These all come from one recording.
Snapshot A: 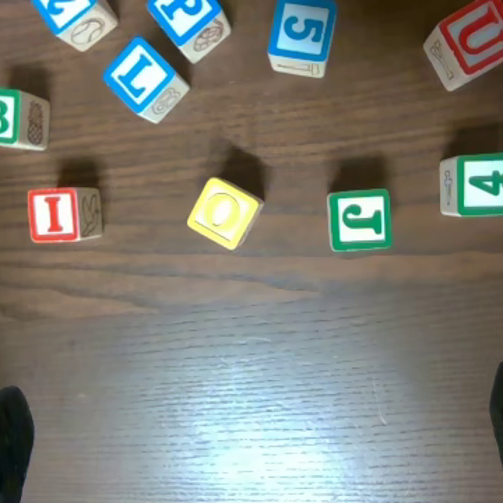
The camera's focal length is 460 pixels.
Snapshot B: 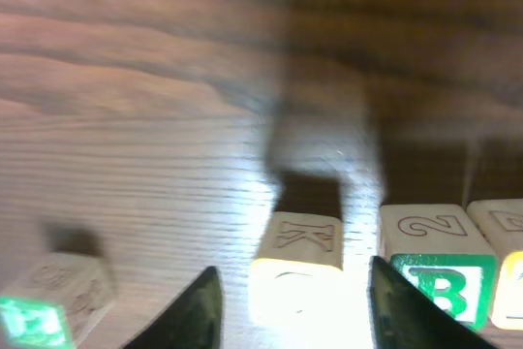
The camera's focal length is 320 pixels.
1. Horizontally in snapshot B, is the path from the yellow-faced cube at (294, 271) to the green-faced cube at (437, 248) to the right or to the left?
right
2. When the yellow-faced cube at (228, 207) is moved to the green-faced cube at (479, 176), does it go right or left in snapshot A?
right
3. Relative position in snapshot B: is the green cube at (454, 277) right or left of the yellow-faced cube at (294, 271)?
right
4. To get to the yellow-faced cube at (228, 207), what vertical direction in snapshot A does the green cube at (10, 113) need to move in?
down
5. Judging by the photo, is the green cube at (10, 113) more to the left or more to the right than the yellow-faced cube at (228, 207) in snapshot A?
left
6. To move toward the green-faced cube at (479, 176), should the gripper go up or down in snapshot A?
up
